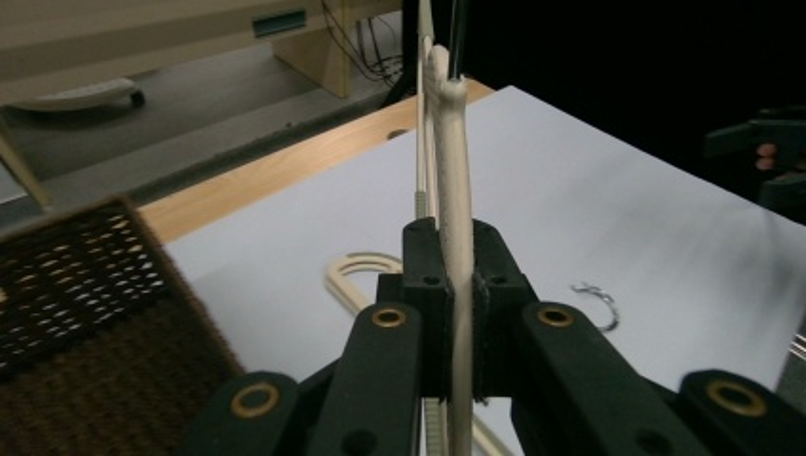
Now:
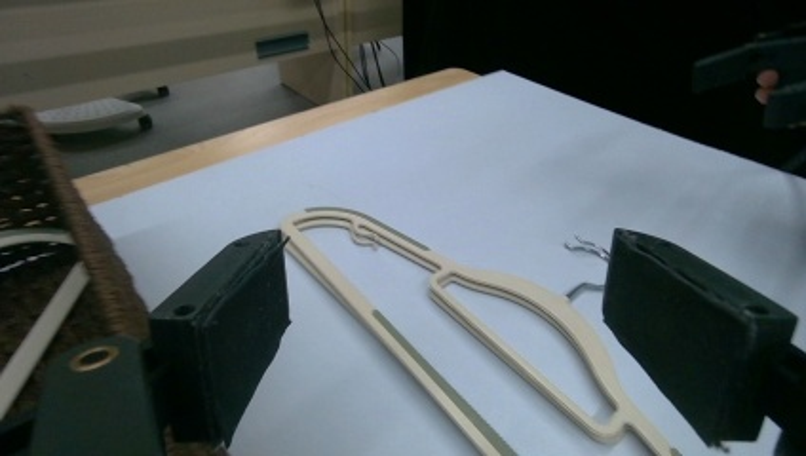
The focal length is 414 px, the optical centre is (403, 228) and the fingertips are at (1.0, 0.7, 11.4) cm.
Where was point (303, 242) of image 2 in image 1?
[348, 287]
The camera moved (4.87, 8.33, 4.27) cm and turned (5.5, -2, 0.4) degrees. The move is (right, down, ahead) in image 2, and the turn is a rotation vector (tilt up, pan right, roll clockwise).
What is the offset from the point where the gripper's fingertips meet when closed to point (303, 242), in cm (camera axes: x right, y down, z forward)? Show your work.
Same point in image 1: (348, 287)
Lens distortion: small
With the camera's turn undone = (348, 287) rotated by (-5.5, 2, -0.4) degrees = (362, 328)
Parallax in y = 328 - 242 = 86 px
Pixels from centre = 328 - 228 = 100 px
Depth = (focal length * move down - pixels from centre * move ahead) / parallax = (414 * 8.33 - 100 * 4.27) / 86 = (3448.62 - 427) / 86 = 3021.62 / 86 = 35.1 cm
Right of the camera = (x - centre x) * depth / focal length = (303 - 403) * 35.1 / 414 = -8.5 cm
Down from the camera = (y - centre y) * depth / focal length = (242 - 228) * 35.1 / 414 = 1.2 cm
From the fingertips = (right, down, depth) - fingertips = (-8.5, 1.2, 35.1) - (1.0, 0.7, 11.4) = (-9.5, 0.5, 23.7) cm
Between the fingers? no
